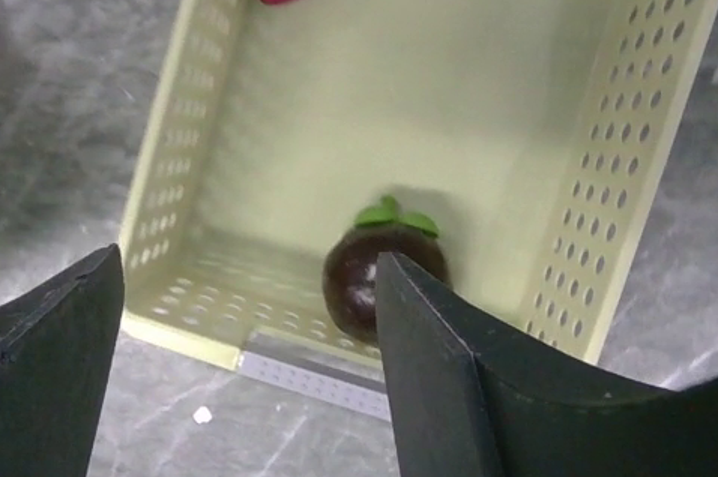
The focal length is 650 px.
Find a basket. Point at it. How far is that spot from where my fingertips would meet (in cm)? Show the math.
Where the fingertips would meet: at (249, 263), depth ≈ 14.9 cm
Basket: at (463, 83), depth ≈ 34.9 cm
Ahead = object depth − fingertip depth = 34.9 − 14.9 = 20.0 cm
Right of the fingertips ≈ 10.7 cm
Down from the fingertips ≈ -7.1 cm
Total distance = √(ahead² + right² + down²) = √(20.0² + 10.7² + (-7.1)²) = 23.8 cm
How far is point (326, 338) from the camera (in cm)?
32.1
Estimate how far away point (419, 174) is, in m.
0.354
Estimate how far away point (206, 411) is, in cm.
37.4
